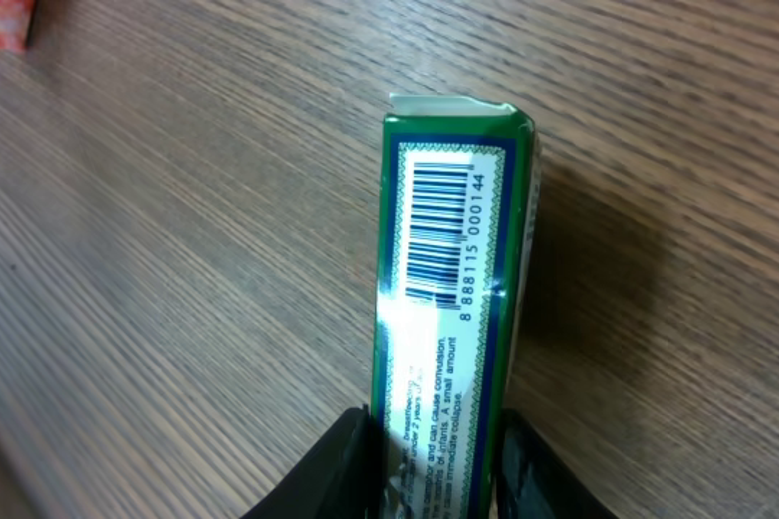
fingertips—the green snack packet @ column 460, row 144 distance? around 0.057 meters
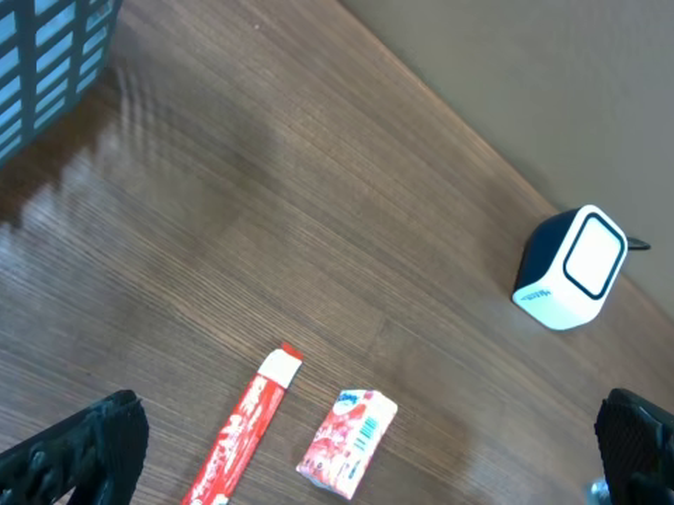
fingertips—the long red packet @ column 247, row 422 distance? around 0.269 meters
